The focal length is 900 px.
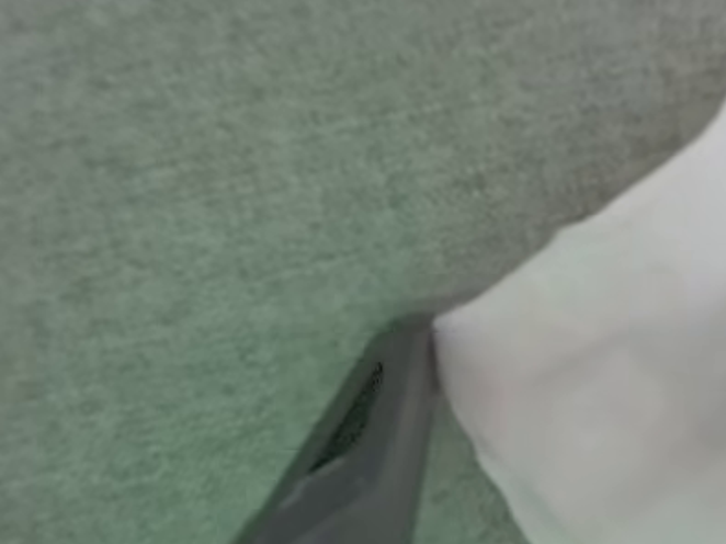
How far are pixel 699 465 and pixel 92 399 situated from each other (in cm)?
6.6

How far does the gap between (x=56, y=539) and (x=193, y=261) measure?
0.036 meters

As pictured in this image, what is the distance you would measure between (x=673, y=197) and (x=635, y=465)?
0.031 metres

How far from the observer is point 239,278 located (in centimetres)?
10.1

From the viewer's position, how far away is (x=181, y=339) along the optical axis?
10.5 cm

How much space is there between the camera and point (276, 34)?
0.312 ft

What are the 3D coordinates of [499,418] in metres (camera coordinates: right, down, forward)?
(0.015, 0.016, 0.100)

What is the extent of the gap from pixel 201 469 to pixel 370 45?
49 mm

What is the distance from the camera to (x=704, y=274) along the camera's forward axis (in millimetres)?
90

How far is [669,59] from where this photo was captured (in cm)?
8.5

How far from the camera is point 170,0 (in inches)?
3.84

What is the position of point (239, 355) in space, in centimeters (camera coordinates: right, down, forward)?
(-1.2, 0.9, 10.3)

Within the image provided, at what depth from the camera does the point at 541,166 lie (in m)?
0.090

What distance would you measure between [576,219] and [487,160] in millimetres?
11

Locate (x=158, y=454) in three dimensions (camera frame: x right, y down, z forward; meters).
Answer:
(-0.021, 0.019, 0.108)

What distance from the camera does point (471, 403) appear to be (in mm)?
100

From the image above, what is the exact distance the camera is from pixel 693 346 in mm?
93
